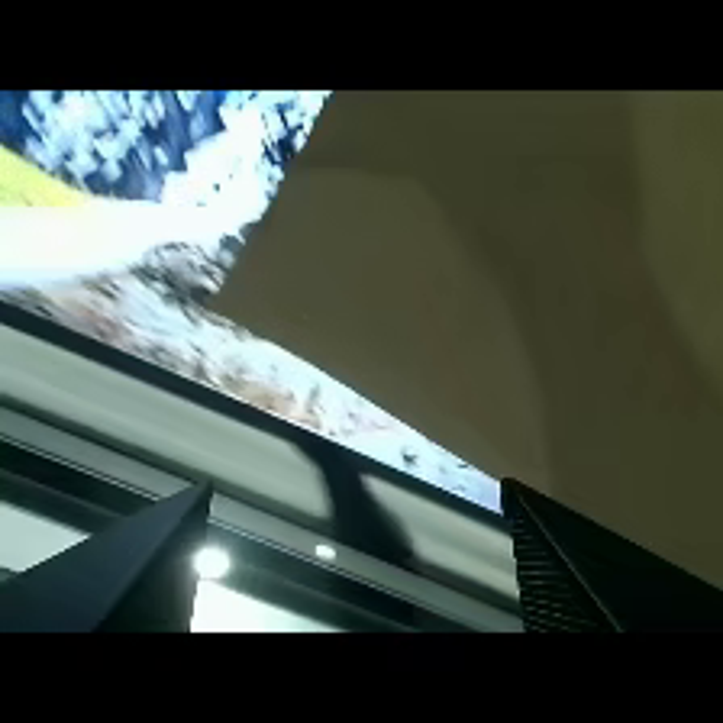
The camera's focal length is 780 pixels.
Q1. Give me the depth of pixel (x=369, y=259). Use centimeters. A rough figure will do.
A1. approximately 28 cm

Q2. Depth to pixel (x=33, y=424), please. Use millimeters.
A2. approximately 289 mm

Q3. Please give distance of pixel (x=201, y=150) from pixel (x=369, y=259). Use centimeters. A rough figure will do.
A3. approximately 7 cm

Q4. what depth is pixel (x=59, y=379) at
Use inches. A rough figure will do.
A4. approximately 11 in

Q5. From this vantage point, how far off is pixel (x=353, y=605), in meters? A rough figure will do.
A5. approximately 0.31 m

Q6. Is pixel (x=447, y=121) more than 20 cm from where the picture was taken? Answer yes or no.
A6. yes

